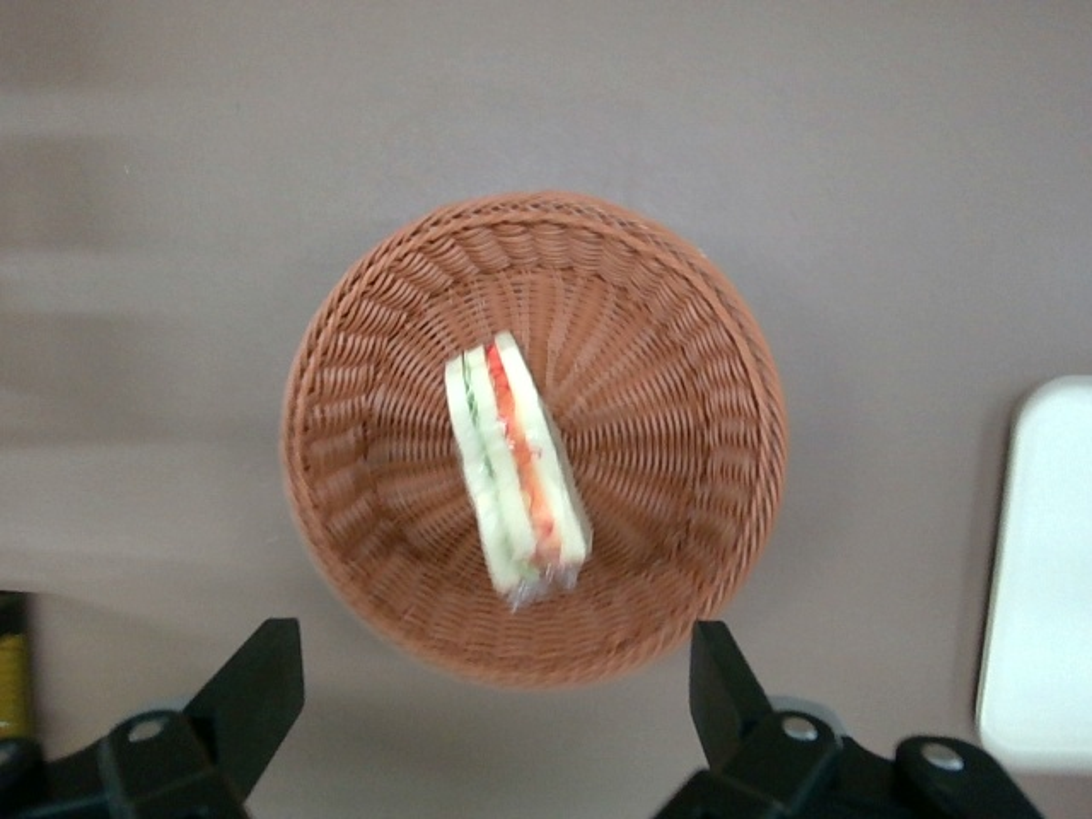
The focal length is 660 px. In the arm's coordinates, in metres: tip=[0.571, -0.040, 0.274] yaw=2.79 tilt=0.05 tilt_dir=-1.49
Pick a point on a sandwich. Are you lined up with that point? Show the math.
Sandwich: pixel (516, 475)
Spot straight below the gripper: (531, 479)
Error right in the image ≈ -0.008 m
Error up in the image ≈ 0.001 m
Image right, in the arm's axes = (cos(yaw), sin(yaw)) = (cos(2.79), sin(2.79)) = (-0.939, 0.344)
Image up, in the arm's axes = (-sin(yaw), cos(yaw)) = (-0.344, -0.939)
Move = error right × image right + error up × image up = -0.008 × (-0.939, 0.344) + 0.001 × (-0.344, -0.939) = (0.007, -0.004) m
Goal = tip + move = (0.571, -0.040) + (0.007, -0.004) = (0.578, -0.044) m
Length of the move = √(0.007² + (-0.004)²) = 0.008 m
Lined up (within 0.02 m)? 0.008 < 0.02, so yes
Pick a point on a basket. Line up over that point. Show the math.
Basket: pixel (683, 367)
Spot straight below the gripper: (531, 479)
Error right in the image ≈ 0.093 m
Error up in the image ≈ 0.051 m
Image right, in the arm's axes = (cos(yaw), sin(yaw)) = (cos(2.79), sin(2.79)) = (-0.939, 0.344)
Image up, in the arm's axes = (-sin(yaw), cos(yaw)) = (-0.344, -0.939)
Move = error right × image right + error up × image up = 0.093 × (-0.939, 0.344) + 0.051 × (-0.344, -0.939) = (-0.105, -0.016) m
Goal = tip + move = (0.571, -0.040) + (-0.105, -0.016) = (0.466, -0.056) m
Length of the move = √((-0.105)² + (-0.016)²) = 0.106 m
Lined up to begin with (within 0.02 m)? 0.106 ≥ 0.02, so no
